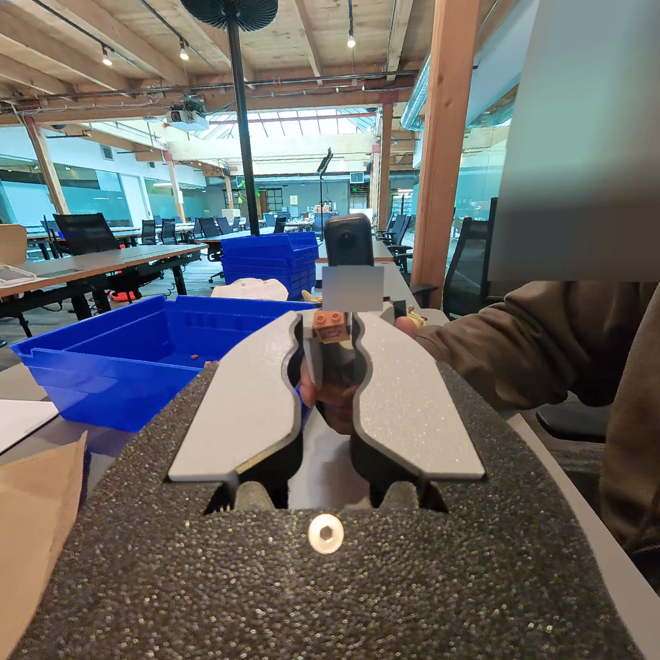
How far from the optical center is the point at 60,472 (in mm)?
268

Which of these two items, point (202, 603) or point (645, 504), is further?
point (645, 504)

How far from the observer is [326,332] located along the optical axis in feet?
0.489

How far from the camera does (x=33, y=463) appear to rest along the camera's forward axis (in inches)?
10.93

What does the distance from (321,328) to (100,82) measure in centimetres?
691.1

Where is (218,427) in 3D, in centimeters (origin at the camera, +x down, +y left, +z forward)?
(2.4, 2.8, 7.3)

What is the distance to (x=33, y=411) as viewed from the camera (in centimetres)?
35.8

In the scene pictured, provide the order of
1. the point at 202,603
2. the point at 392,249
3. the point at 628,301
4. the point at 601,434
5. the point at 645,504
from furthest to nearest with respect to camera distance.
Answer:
the point at 392,249 > the point at 601,434 > the point at 628,301 > the point at 645,504 > the point at 202,603

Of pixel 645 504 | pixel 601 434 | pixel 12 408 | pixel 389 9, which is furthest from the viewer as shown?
pixel 389 9

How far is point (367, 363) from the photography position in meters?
0.095

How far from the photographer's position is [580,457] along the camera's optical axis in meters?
1.256

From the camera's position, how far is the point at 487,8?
12.657 ft

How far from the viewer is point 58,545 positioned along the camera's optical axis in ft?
0.658

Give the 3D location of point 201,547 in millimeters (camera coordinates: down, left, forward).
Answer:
(36, 21, 47)

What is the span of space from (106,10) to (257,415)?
5.924 meters

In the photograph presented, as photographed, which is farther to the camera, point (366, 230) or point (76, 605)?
point (366, 230)

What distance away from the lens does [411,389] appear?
0.277ft

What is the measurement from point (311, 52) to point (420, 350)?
18.858ft

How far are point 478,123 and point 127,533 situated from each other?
244.87 inches

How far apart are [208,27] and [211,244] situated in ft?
8.950

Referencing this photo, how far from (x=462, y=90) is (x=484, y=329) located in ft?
5.510

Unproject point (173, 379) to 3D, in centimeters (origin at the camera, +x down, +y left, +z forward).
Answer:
(4.6, 14.3, 26.5)

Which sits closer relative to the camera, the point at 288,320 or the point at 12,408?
the point at 288,320
